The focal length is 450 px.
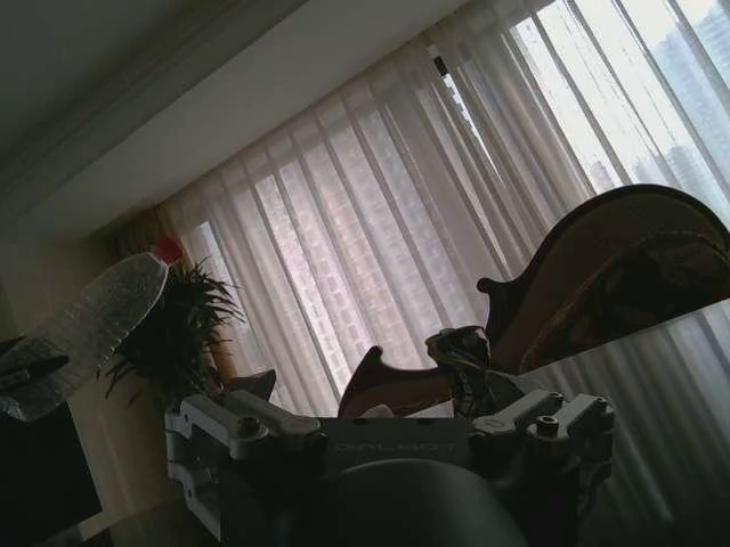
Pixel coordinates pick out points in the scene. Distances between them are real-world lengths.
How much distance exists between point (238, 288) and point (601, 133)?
2205 mm

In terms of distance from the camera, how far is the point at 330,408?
8.483 ft

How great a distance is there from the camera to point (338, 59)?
86.20 inches

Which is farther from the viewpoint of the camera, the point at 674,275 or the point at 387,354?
the point at 387,354

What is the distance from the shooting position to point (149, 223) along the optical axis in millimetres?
2896

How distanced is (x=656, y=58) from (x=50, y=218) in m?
3.168

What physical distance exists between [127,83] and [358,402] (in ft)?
5.685

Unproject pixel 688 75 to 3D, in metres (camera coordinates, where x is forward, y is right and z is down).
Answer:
(2.036, 1.505, -0.924)

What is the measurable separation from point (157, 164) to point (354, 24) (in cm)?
124.5

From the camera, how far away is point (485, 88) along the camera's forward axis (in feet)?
7.700

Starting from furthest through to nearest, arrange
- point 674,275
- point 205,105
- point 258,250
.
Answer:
point 258,250 → point 205,105 → point 674,275

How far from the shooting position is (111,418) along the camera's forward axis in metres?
2.546

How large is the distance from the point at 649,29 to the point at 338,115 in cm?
160.0

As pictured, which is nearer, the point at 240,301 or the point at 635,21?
the point at 635,21

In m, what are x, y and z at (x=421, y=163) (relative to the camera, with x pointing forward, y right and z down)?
(2.446, 0.332, -0.620)

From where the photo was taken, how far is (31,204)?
2.229 m

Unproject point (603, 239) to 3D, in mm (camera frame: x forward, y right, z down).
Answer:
(1566, 858, -129)

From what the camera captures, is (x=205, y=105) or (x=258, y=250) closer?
(x=205, y=105)

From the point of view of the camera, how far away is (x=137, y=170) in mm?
2333

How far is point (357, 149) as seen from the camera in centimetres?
256.8

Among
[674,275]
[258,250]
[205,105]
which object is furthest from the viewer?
[258,250]

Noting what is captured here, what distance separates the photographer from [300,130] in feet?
8.827

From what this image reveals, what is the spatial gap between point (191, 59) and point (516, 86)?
1.583m
